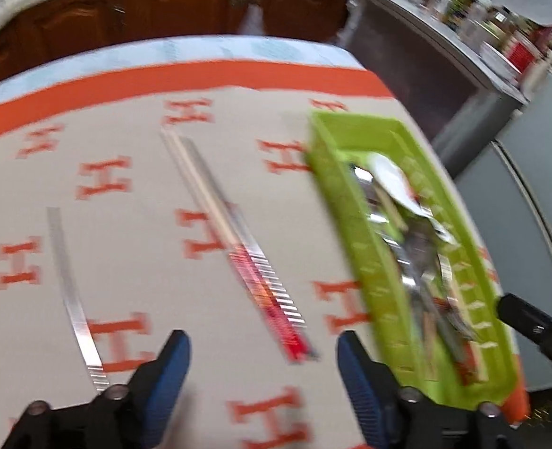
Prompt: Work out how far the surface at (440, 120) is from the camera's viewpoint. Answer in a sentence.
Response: The camera is separated from the surface at (440, 120) by 63.2 cm.

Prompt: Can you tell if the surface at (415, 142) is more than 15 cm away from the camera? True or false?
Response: True

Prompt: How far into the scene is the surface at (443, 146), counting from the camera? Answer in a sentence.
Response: The surface at (443, 146) lies at roughly 64.6 cm from the camera.

